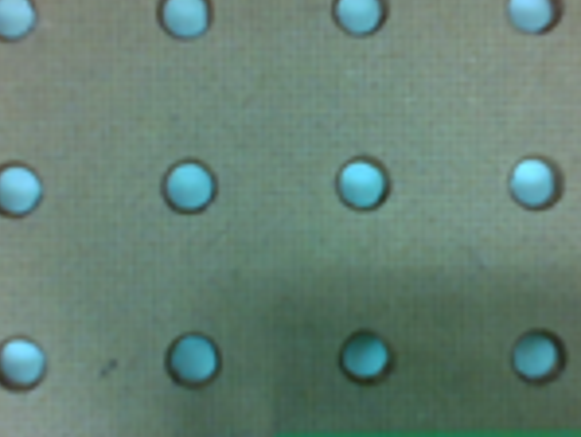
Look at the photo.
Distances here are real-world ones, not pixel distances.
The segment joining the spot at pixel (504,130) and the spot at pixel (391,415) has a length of 4 centimeters.
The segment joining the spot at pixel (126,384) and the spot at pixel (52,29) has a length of 5 centimeters.
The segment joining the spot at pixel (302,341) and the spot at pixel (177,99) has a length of 4 centimeters.
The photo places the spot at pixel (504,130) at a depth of 17 centimeters.
